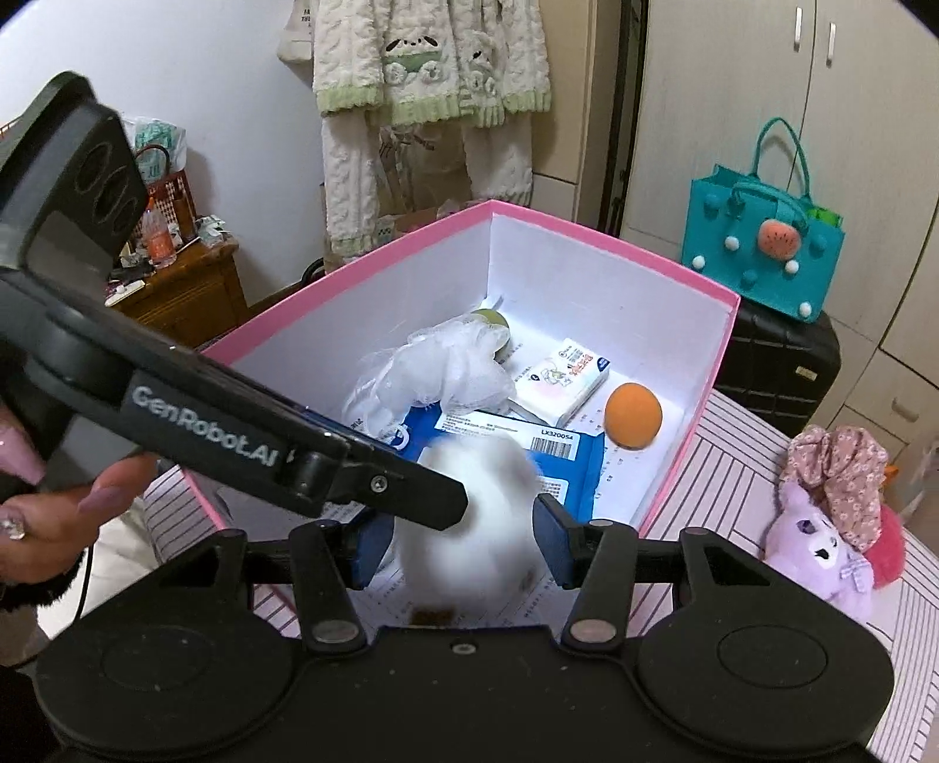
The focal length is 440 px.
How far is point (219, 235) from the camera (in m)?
0.855
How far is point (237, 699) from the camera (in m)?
0.042
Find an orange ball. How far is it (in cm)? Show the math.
Location: (634, 415)
Edge pixels: (618, 445), (647, 388)
Span in the image = √((647 - 618)² + (445 - 388)²) = 64 px
Physical span ≈ 4.2 cm
Depth = focal length × physical span / span in the image = 440 × 4.2 / 64 = 28.9 cm
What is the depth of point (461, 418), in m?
0.277
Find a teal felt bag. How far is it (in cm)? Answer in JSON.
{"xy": [763, 235], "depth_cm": 54.7}
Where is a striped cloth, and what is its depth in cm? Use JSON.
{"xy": [734, 446], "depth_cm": 28.3}
